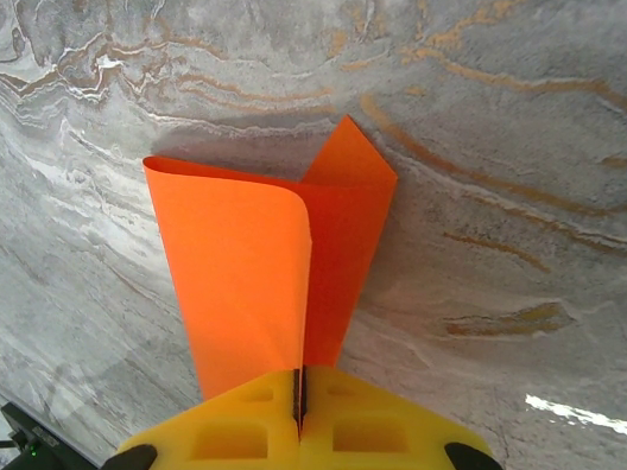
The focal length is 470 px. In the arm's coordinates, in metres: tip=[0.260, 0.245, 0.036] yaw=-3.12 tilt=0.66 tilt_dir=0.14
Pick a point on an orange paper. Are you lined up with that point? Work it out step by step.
Orange paper: pixel (271, 255)
Going straight down, the gripper lands at: (362, 323)
Error right in the image ≈ -0.024 m
Error up in the image ≈ 0.014 m
Image right, in the arm's axes = (cos(yaw), sin(yaw)) = (cos(-3.12), sin(-3.12)) = (-1.000, -0.022)
Image up, in the arm's axes = (-sin(yaw), cos(yaw)) = (0.022, -1.000)
Move = error right · image right + error up · image up = -0.024 · (-1.000, -0.022) + 0.014 · (0.022, -1.000) = (0.024, -0.013) m
Target = tip + move = (0.260, 0.245) + (0.024, -0.013) = (0.284, 0.232) m
Length of the move = √(0.024² + (-0.013)²) = 0.027 m
Lined up (within 0.02 m)? 0.027 ≥ 0.02, so no
